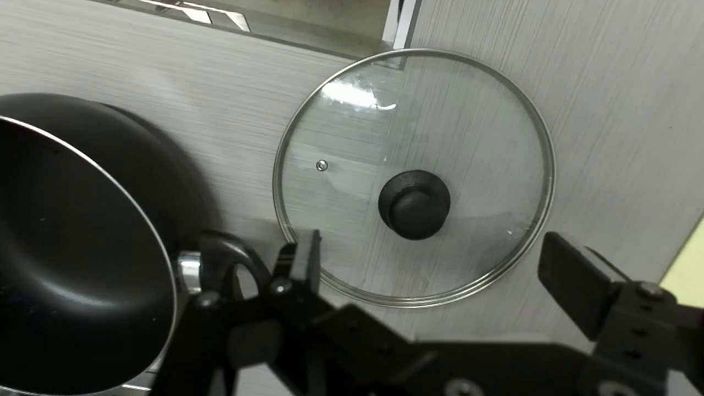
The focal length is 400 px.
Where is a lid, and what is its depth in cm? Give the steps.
Location: (414, 166)
Opposite edges: (329, 78), (500, 275)
Apparent size = √((500 − 329)² + (275 − 78)²) = 261 px
True size ≈ 25.0 cm
Depth = focal length × true size ÷ apparent size = 400 × 25.0 ÷ 261 = 38.3 cm
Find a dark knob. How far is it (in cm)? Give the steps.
Location: (414, 196)
Opposite edges: (388, 180), (441, 226)
Apparent size = √((441 − 388)² + (226 − 180)²) = 70 px
True size ≈ 6.0 cm
Depth = focal length × true size ÷ apparent size = 400 × 6.0 ÷ 70 = 34.3 cm
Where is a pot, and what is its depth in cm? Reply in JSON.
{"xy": [108, 208], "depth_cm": 39.0}
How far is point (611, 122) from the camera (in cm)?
34.6
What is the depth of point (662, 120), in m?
0.34
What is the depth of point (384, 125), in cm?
35.0
